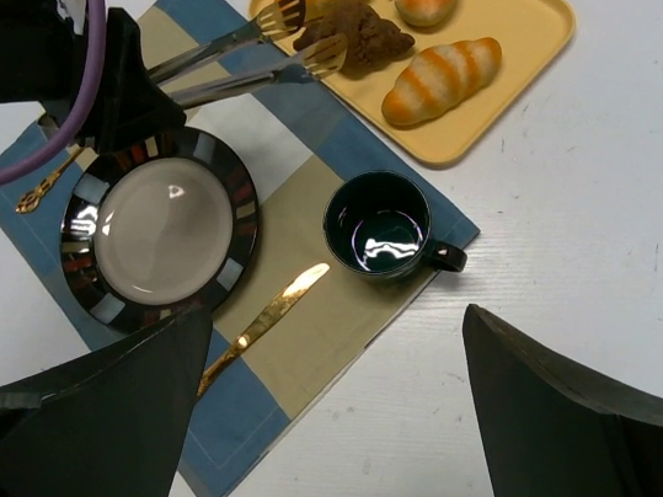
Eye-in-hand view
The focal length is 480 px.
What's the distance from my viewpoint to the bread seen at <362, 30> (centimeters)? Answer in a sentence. Relative to the camera, the bread seen at <362, 30> sits at a depth of 48.7 cm.
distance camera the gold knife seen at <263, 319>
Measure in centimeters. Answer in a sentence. Along the camera's viewing axis, the gold knife seen at <263, 319> is 48.2 cm out.
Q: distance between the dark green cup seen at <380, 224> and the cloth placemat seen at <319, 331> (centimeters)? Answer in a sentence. The straight-line distance between the dark green cup seen at <380, 224> and the cloth placemat seen at <319, 331> is 12.0 cm.
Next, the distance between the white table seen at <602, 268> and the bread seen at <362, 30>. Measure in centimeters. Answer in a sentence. The straight-line distance between the white table seen at <602, 268> and the bread seen at <362, 30> is 32.6 cm.
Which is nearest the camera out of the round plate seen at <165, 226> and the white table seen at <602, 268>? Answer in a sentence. Between the white table seen at <602, 268> and the round plate seen at <165, 226>, the nearer to the camera turns out to be the white table.
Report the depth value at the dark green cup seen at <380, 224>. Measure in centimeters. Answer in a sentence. The distance between the lens and the dark green cup seen at <380, 224> is 47.0 cm.
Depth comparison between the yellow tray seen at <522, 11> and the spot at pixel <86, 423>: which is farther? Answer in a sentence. In this photo, of the yellow tray seen at <522, 11> and the spot at pixel <86, 423>, the more distant one is the yellow tray seen at <522, 11>.
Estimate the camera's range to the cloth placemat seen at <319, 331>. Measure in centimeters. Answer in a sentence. The depth of the cloth placemat seen at <319, 331> is 46.8 cm.
